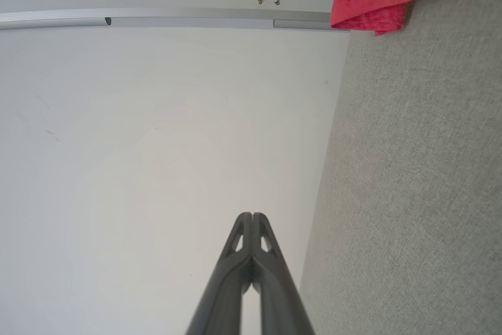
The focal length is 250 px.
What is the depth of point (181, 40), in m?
0.495
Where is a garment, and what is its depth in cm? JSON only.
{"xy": [367, 13], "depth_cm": 20.2}
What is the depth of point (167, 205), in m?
0.651
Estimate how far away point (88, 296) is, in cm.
75.5
